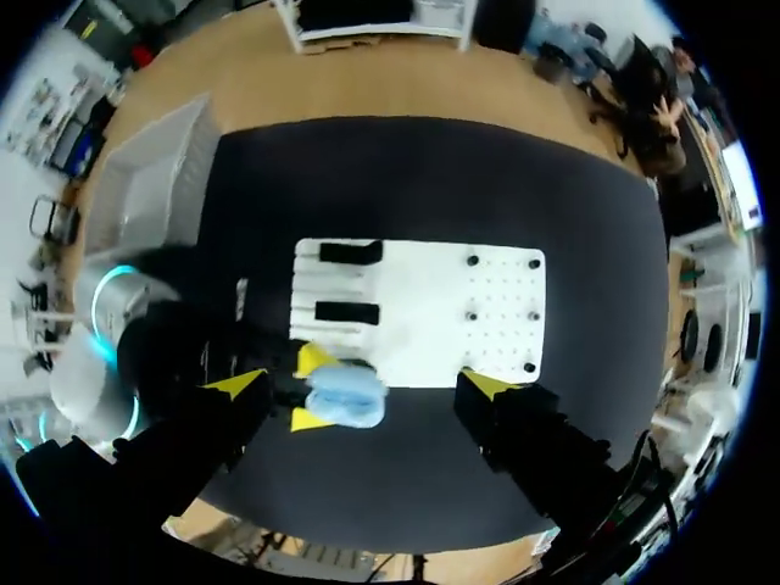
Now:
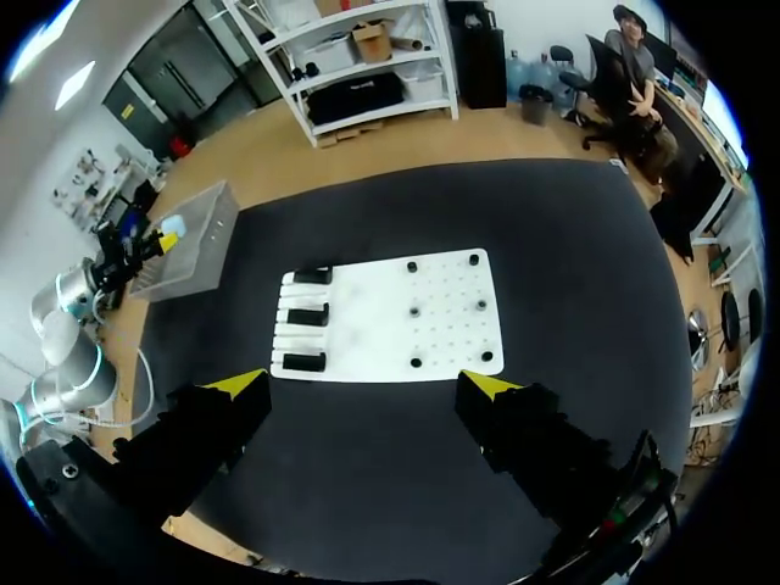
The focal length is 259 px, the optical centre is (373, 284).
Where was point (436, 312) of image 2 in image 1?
[491, 316]
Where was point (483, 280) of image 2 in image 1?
[538, 287]
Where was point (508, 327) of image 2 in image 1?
[551, 339]
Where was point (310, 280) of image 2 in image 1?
[342, 257]
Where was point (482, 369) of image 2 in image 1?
[518, 378]
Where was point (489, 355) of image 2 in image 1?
[531, 366]
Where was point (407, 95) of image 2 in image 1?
[416, 15]
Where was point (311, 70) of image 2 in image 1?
out of view
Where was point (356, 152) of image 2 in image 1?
[346, 64]
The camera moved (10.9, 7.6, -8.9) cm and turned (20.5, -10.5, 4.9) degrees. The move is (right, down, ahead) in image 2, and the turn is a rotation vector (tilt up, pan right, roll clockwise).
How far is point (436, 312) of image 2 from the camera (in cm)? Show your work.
Match in image 1: (491, 316)
Lens distortion: too large to triangulate
Estimated depth ~ 29.9 cm
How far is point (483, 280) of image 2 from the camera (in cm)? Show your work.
Match in image 1: (538, 287)
Lens distortion: too large to triangulate
Estimated depth ~ 29.8 cm
